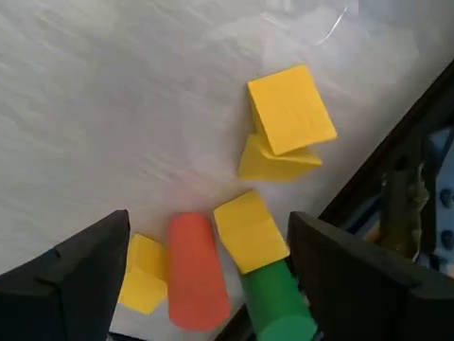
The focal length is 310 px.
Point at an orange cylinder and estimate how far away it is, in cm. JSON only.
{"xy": [198, 297], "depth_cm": 15.2}
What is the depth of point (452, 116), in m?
0.148
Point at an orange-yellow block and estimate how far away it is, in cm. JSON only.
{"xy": [143, 294], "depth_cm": 18.4}
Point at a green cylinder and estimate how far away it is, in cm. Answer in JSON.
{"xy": [280, 315], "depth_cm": 15.4}
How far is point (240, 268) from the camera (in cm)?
17.7
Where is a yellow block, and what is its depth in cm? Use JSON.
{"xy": [248, 231], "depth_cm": 17.3}
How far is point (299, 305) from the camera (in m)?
0.156
